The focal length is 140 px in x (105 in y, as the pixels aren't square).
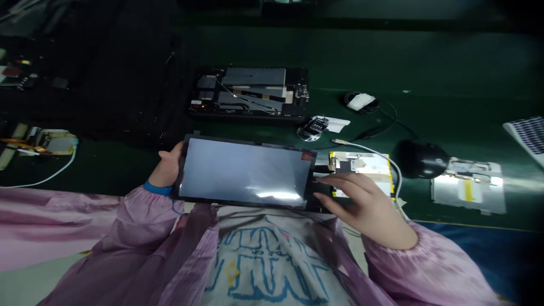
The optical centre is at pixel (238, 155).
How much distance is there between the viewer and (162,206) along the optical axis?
9.56 inches

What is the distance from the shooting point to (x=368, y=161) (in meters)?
0.302

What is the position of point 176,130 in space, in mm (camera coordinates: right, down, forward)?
(-127, -68, 281)

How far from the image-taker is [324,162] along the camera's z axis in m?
0.307

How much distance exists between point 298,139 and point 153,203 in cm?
34.4

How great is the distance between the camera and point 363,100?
1.039 ft

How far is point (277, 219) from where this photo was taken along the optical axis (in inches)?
12.39

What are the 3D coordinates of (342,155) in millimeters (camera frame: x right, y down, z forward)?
(232, 1, 306)

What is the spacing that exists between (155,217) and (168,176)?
0.323 feet

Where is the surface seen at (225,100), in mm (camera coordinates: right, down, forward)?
(-29, -157, 296)

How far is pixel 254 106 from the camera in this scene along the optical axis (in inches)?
11.34

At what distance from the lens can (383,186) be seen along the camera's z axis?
11.45 inches

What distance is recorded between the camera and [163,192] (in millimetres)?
244

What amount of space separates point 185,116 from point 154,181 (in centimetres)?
18.3

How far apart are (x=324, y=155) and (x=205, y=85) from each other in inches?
13.36

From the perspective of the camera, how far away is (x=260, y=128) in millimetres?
315

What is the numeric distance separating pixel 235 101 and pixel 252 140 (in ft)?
0.390
